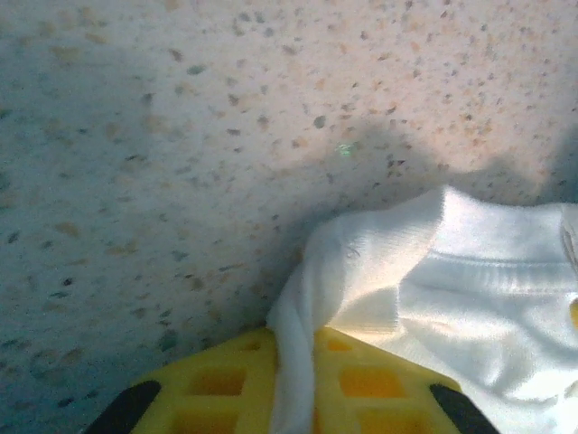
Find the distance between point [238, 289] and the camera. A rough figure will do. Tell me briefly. 3 inches from the camera.
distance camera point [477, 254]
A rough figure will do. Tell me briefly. 4 inches from the camera.
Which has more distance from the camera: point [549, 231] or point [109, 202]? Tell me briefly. The more distant is point [549, 231].
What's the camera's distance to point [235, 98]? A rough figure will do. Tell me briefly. Maybe 3 inches.
